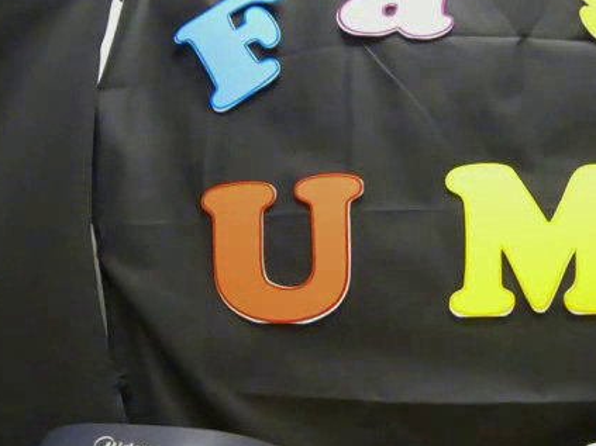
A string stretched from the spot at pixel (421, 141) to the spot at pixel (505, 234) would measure 224 millimetres.
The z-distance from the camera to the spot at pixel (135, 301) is 860 millimetres.
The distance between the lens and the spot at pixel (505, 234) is 671 millimetres.
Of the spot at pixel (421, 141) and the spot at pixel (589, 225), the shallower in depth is the spot at pixel (589, 225).
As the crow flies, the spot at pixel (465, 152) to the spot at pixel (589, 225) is 247 millimetres.
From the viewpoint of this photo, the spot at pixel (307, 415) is 738 millimetres away.
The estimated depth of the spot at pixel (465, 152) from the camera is 704 millimetres.
